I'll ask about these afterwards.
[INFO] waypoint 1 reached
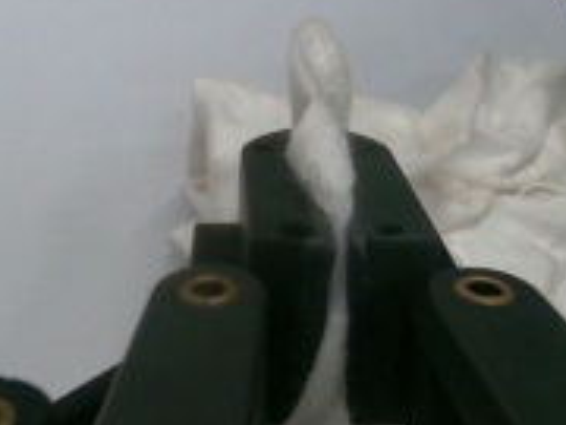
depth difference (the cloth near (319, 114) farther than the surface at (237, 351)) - 3.6 cm
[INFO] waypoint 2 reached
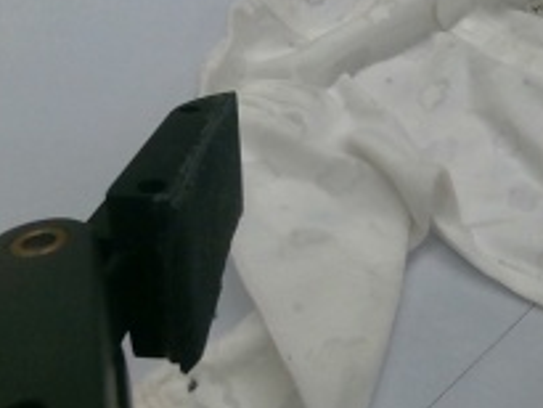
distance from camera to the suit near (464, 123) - 24.0 cm
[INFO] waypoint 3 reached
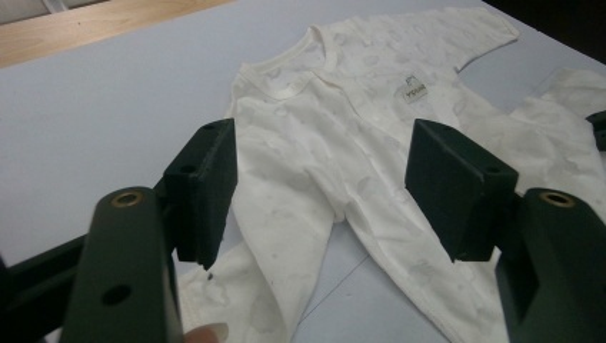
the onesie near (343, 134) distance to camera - 25.2 cm
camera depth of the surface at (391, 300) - 18.8 cm
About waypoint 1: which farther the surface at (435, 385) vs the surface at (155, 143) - The surface at (155, 143)
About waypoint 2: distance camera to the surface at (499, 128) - 23.6 cm
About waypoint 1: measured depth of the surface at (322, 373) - 9.2 cm
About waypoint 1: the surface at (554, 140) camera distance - 31.4 cm
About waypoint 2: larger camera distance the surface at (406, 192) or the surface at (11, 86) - The surface at (11, 86)
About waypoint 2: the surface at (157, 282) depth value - 8.3 cm
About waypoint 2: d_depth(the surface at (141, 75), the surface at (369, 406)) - 7.7 cm
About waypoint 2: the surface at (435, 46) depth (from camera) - 26.7 cm
